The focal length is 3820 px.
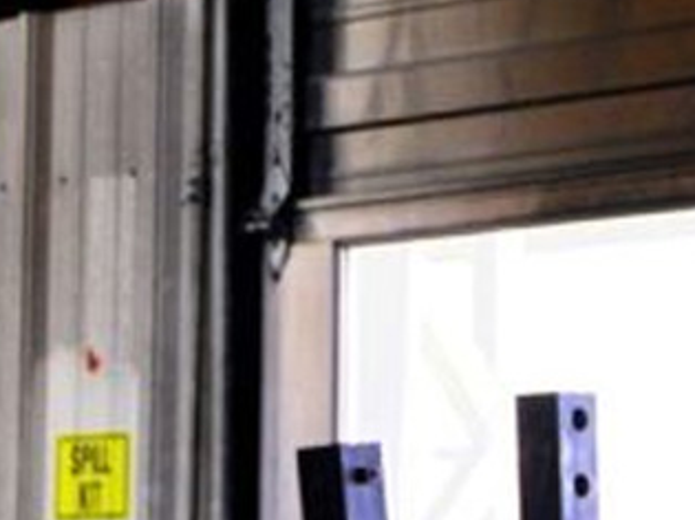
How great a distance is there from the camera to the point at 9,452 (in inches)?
377

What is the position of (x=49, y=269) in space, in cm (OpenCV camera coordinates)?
(-73, 2, 956)

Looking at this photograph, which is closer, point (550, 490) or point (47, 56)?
point (550, 490)

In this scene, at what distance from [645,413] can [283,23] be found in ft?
4.83

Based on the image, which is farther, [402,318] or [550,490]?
[402,318]

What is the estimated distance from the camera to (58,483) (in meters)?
9.48

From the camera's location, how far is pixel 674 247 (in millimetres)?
8480

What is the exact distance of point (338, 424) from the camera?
9.16 meters

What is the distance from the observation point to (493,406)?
29.2 feet

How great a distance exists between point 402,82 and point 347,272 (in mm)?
495

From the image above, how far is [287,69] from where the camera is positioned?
364 inches

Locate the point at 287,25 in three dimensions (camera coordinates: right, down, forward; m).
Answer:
(-0.14, -0.57, 9.27)

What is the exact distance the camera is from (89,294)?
9.47 meters

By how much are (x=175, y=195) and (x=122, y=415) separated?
21.9 inches

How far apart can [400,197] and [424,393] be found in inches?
18.5

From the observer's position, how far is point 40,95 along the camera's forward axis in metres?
9.62

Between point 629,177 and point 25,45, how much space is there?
191 centimetres

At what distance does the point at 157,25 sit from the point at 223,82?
9.8 inches

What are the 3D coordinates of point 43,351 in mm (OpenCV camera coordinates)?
(-747, 225, 9558)

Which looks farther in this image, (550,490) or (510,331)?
(510,331)

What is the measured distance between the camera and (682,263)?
8448mm
